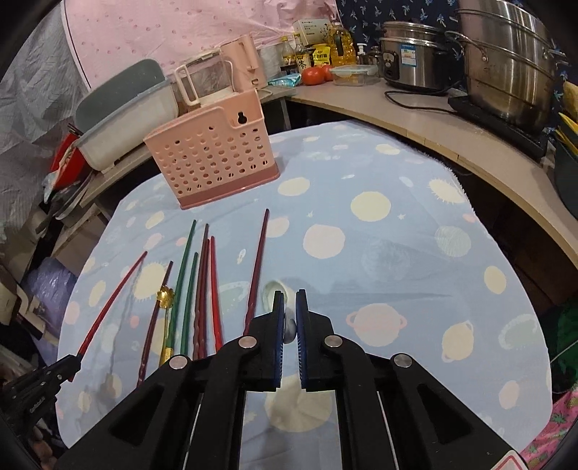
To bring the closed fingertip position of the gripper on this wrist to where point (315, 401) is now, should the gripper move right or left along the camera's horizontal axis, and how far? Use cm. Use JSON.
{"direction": "right", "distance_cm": 1.9}

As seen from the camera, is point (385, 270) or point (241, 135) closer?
point (385, 270)

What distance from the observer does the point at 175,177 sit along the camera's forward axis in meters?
0.320

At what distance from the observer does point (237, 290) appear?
0.759 ft

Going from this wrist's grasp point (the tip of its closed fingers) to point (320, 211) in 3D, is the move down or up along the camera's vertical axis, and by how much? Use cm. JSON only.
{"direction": "up", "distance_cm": 7.7}

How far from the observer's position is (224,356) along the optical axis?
63 mm

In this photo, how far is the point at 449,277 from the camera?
0.610 ft

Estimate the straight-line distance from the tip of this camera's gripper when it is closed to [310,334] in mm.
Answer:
52

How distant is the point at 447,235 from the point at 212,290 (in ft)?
0.908

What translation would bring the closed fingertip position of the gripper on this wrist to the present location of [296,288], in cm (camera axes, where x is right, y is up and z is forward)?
(0.4, -0.8, 9.0)

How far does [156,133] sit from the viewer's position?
258 mm

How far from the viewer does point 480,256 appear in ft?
0.619

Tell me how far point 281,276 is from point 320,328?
0.151 m

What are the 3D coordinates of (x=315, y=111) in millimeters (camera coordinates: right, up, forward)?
(83, 448, 668)

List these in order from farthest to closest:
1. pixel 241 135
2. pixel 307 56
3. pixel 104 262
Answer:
pixel 307 56
pixel 104 262
pixel 241 135

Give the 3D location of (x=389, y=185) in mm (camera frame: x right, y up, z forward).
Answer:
(142, 82, 291)

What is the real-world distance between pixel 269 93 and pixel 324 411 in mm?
797

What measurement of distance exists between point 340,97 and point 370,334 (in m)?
0.624

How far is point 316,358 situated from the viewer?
2.64 inches

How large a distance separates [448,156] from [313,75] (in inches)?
25.93

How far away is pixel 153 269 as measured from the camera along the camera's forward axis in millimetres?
280

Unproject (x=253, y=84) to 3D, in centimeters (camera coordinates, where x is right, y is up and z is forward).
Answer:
(-14.7, 62.1, 70.8)

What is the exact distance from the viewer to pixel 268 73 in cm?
85.6

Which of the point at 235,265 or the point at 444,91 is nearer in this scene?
the point at 235,265

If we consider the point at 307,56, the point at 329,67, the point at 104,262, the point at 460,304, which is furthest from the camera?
the point at 307,56

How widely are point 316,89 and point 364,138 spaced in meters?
0.423

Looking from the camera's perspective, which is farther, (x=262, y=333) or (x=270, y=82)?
(x=270, y=82)
